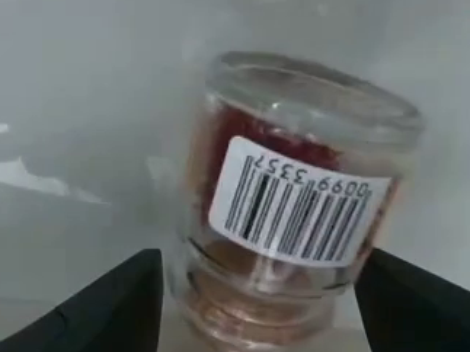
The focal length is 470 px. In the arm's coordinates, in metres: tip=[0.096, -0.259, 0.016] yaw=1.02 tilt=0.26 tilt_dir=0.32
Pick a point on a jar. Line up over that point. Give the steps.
Jar: at (296, 220)
Going straight down, the gripper lands at: (252, 271)
Gap right in the picture: about 0.003 m
Gap up in the picture: about 0.023 m
Picture right, in the arm's axes = (cos(yaw), sin(yaw)) = (cos(1.02), sin(1.02)) = (0.523, 0.852)
Picture up, in the arm's axes = (-sin(yaw), cos(yaw)) = (-0.852, 0.523)
Move = gap right * picture right + gap up * picture up = 0.003 * (0.523, 0.852) + 0.023 * (-0.852, 0.523) = (-0.018, 0.015) m
New position = tip + move = (0.096, -0.259) + (-0.018, 0.015) = (0.078, -0.244) m
Length of the move = sqrt((-0.018)^2 + 0.015^2) = 0.023 m
Lined up to begin with (within 0.02 m)? 0.023 >= 0.02, so no
